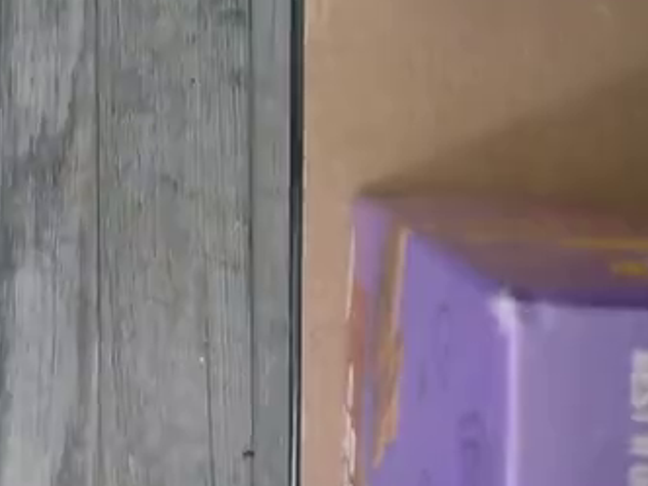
From the camera's point of view, is the spot at pixel (412, 405) more than 0.4 m away? (Y/N)
N
What's nearer the camera in this picture, the spot at pixel (172, 272) or the spot at pixel (494, 379)?
the spot at pixel (494, 379)
Estimate the distance from the camera to the spot at pixel (67, 120). A rough figure will do.
approximately 0.36 m
